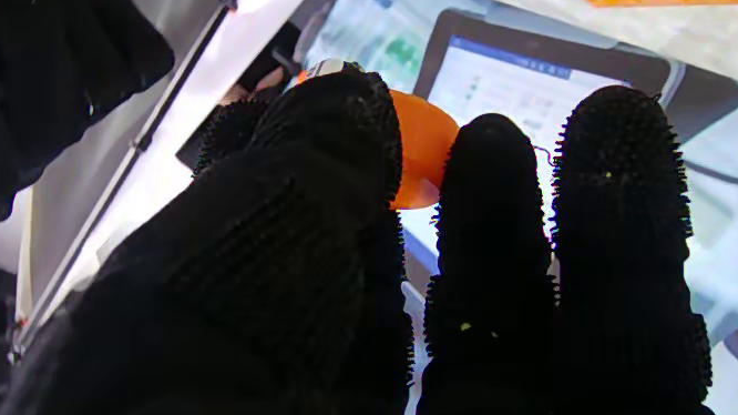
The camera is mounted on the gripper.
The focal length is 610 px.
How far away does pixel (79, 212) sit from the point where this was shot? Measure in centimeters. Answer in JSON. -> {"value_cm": 153.6}
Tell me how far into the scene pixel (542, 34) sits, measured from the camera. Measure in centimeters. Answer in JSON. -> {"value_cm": 78.5}
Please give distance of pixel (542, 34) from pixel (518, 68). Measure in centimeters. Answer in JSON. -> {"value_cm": 4.9}
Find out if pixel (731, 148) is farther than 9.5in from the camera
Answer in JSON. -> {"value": true}
